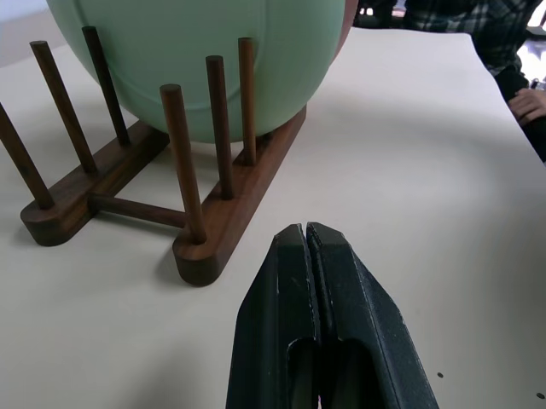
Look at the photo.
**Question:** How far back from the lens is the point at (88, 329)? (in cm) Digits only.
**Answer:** 15.0

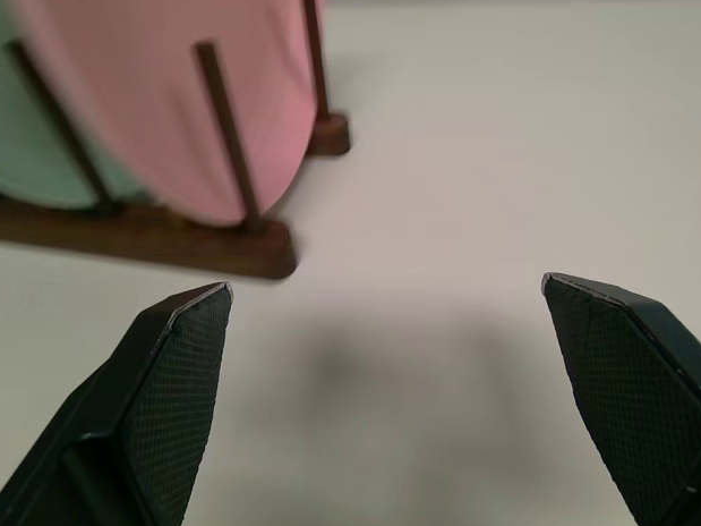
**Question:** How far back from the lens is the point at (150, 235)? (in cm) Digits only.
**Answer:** 20.6

